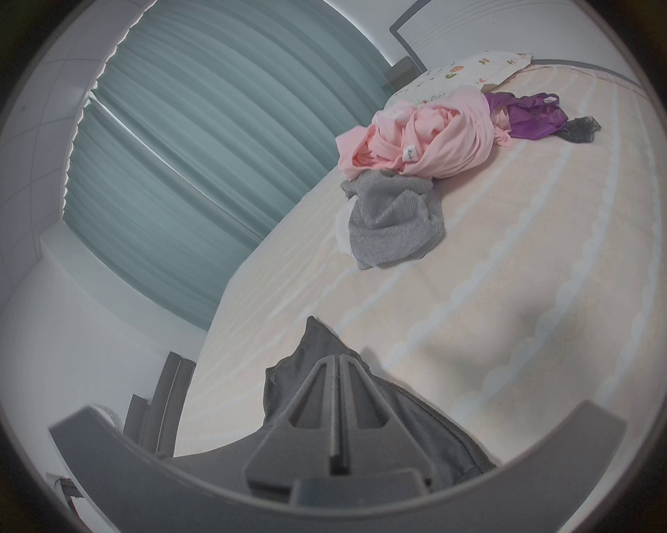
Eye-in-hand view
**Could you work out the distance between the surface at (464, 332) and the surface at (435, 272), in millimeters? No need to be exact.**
73

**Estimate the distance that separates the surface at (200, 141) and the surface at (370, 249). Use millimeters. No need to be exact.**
1505

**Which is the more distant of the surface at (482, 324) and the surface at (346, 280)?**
surface at (346, 280)

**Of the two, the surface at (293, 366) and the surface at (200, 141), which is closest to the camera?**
surface at (293, 366)

